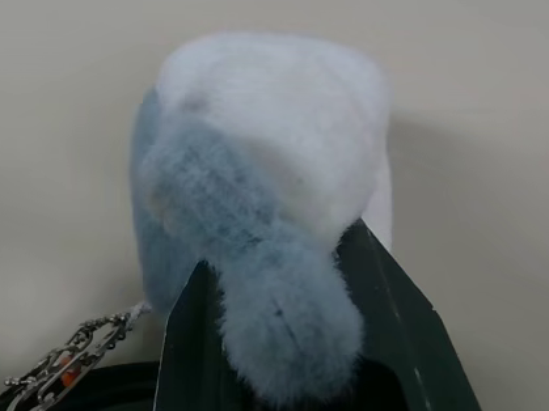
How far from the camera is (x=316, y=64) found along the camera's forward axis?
3.64 inches

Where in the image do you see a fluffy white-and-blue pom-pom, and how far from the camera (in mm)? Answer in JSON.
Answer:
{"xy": [258, 194], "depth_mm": 63}

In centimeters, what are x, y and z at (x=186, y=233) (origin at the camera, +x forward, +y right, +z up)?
(6.6, -1.1, -0.4)

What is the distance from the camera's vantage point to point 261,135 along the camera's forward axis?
0.236 feet

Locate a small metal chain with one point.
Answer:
(63, 364)

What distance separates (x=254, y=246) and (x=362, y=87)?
4.9cm

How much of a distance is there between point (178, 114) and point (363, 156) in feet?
0.10

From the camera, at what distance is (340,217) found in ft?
0.23

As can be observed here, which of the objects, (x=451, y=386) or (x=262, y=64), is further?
(x=262, y=64)

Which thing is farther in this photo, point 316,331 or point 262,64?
point 262,64

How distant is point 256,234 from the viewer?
0.06 metres

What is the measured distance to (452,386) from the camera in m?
0.06

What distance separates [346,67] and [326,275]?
0.05m

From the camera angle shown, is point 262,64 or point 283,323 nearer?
point 283,323

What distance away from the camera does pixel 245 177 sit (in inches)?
2.52

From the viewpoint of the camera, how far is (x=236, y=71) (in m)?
0.08

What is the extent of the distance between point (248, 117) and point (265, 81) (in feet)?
0.04

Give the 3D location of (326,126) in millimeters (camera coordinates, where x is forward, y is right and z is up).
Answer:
(79, 8, 12)

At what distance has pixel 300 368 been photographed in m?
0.06
